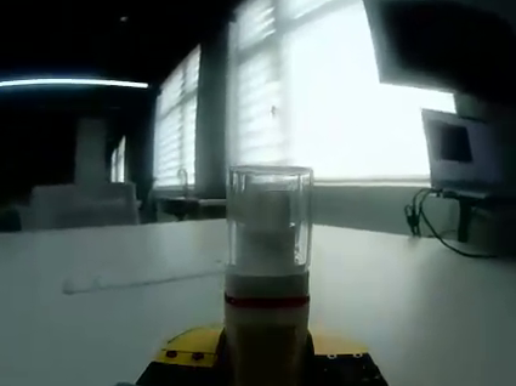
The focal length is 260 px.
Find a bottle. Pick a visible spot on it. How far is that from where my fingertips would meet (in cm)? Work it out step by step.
Where the fingertips would meet: pixel (249, 316), depth ≈ 12.4 cm
Bottle: pixel (268, 198), depth ≈ 7.9 cm
Ahead = object depth - fingertip depth = 7.9 - 12.4 = -4.5 cm
Right of the fingertips ≈ 0.7 cm
Down from the fingertips ≈ -5.6 cm
Straight-line distance = √(ahead² + right² + down²) = √((-4.5)² + 0.7² + (-5.6)²) = 7.2 cm
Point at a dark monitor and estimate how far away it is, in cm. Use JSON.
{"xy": [438, 45], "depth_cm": 50.3}
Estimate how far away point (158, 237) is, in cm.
64.4
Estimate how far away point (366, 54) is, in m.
1.09
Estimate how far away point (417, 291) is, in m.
0.25
